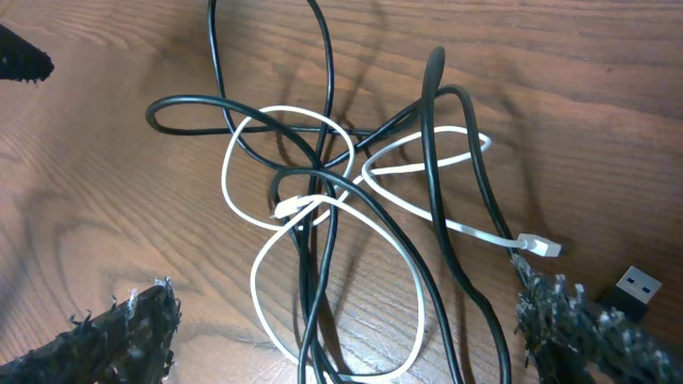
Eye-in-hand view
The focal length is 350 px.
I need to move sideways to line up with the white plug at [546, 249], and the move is 0.101 m right.
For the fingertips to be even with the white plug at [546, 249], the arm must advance 0.069 m.
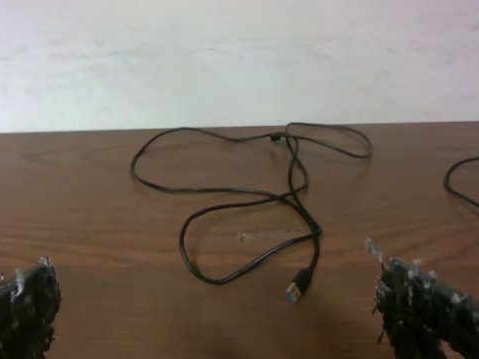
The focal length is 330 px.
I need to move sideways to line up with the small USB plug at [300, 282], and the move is 0.081 m right.
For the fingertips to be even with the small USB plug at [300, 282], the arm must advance 0.155 m.
